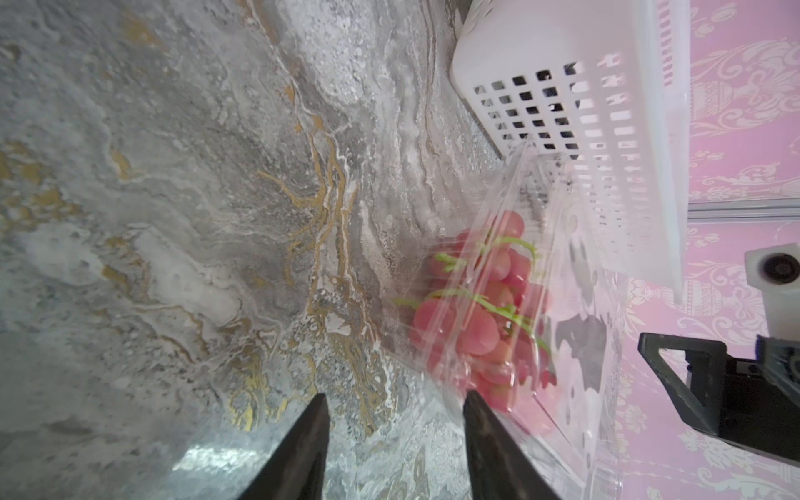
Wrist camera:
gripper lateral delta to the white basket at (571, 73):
right: 3in
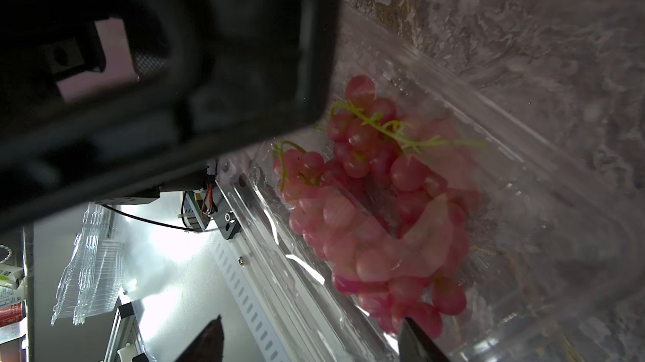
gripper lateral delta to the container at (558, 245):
right: 5in
